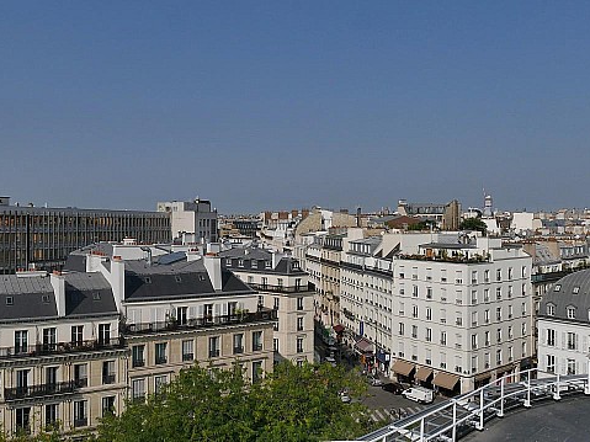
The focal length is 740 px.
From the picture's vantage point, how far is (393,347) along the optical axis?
69.8 meters

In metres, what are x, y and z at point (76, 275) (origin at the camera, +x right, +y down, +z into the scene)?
(-13.04, 3.25, 44.29)

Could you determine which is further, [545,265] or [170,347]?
[545,265]

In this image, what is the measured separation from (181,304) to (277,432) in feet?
75.0

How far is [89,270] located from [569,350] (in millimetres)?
34905

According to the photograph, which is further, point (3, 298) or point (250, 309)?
point (250, 309)

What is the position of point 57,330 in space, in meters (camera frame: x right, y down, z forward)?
(-12.79, 5.90, 39.85)

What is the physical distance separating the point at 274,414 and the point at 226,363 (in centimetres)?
1975

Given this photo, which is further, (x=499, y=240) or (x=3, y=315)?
(x=499, y=240)

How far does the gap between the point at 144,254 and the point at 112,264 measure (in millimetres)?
15802

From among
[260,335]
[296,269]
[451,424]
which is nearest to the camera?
[451,424]

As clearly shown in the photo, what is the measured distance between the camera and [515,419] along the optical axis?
15.2 metres

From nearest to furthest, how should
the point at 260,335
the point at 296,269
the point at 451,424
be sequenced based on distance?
the point at 451,424 < the point at 260,335 < the point at 296,269

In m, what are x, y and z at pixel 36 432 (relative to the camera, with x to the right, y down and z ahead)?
(-13.33, 10.93, 38.20)

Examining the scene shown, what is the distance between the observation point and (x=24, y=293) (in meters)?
40.5

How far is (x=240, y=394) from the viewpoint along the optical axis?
27.7 metres

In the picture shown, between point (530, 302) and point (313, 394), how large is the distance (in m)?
45.4

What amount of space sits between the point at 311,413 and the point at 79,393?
57.5 feet

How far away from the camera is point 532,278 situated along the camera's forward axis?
69.2 meters

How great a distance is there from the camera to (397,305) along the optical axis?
6901 centimetres

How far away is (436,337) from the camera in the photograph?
64457mm

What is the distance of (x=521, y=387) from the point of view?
16.1 metres

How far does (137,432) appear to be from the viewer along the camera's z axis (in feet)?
85.6
